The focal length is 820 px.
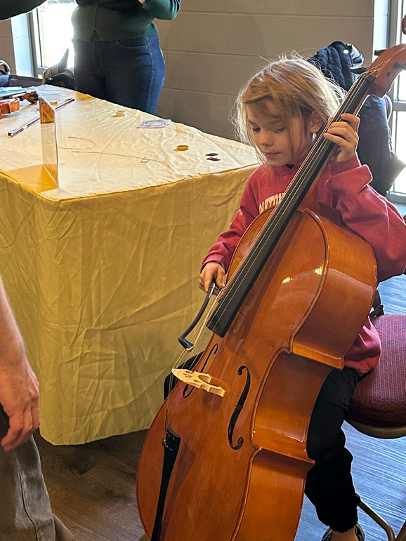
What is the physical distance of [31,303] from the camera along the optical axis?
7.01ft

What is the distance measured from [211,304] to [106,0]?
1569 mm

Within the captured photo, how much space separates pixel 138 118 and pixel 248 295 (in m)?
1.32

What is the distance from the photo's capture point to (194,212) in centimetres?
212

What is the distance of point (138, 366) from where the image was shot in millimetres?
2156

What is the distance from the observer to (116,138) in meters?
2.43

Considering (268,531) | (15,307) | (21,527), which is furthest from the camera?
(15,307)

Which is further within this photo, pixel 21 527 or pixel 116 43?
pixel 116 43

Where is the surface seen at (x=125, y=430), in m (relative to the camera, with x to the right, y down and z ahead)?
(-0.21, 0.42, 2.22)

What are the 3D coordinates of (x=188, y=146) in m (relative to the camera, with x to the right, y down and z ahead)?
(-0.04, -0.35, 2.33)

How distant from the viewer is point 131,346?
6.96 feet

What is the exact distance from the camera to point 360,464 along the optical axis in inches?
85.4

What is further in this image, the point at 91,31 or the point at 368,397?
the point at 91,31

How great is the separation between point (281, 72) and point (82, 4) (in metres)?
1.79

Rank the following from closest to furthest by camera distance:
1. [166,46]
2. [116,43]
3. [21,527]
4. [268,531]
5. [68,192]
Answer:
[21,527], [268,531], [68,192], [116,43], [166,46]

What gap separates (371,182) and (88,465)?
41.3 inches

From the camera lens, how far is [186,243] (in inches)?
84.1

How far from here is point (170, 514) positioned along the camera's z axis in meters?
1.49

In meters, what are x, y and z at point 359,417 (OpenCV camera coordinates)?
(0.30, 0.28, 1.60)

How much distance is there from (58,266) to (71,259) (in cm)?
3

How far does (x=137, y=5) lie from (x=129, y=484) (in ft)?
6.03

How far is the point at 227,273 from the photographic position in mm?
1662

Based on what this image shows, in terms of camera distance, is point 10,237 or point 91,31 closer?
point 10,237
